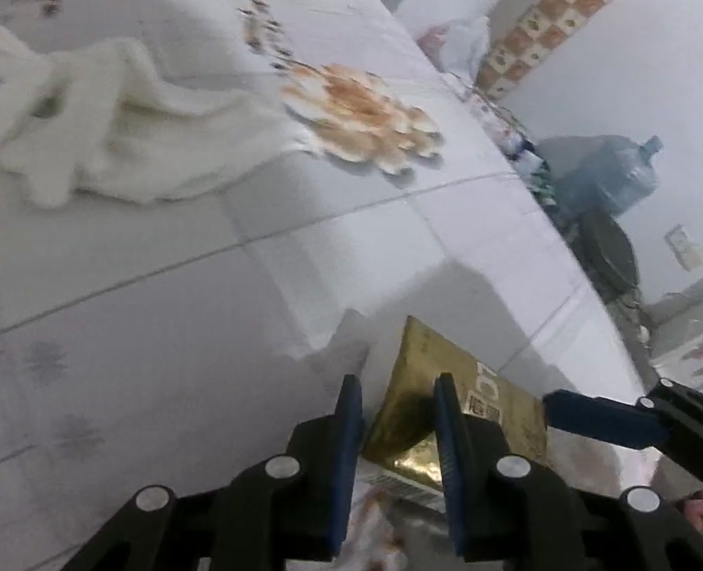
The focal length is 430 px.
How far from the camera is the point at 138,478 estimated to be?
102 mm

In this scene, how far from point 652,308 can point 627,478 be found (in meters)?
1.68

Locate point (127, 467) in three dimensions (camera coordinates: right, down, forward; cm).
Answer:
(-6.6, 5.1, 10.2)

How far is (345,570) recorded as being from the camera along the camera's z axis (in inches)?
4.48

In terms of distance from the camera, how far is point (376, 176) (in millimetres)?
218

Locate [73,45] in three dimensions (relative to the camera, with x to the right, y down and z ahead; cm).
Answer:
(-14.8, -12.1, 16.0)

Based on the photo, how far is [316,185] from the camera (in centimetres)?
19.3

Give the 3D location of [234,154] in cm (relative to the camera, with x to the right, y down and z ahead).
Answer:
(-5.0, -5.4, 16.9)

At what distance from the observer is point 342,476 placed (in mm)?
79

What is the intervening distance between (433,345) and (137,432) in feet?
0.32

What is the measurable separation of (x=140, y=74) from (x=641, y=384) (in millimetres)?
351

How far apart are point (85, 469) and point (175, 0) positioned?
0.26m

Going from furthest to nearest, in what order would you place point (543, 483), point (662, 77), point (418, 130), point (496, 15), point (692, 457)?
point (496, 15) > point (662, 77) > point (418, 130) > point (692, 457) > point (543, 483)

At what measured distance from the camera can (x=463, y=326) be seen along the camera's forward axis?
0.20 metres

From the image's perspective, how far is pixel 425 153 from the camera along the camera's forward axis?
0.25 metres

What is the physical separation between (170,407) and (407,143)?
0.656ft

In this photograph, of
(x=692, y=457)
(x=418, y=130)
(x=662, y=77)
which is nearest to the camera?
(x=692, y=457)

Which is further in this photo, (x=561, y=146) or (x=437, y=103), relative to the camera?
(x=561, y=146)

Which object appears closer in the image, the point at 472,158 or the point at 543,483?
the point at 543,483

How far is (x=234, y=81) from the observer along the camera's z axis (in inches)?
7.98

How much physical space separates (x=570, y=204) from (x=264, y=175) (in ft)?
4.78

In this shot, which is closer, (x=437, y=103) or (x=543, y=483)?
(x=543, y=483)

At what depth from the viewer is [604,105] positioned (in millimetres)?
1307
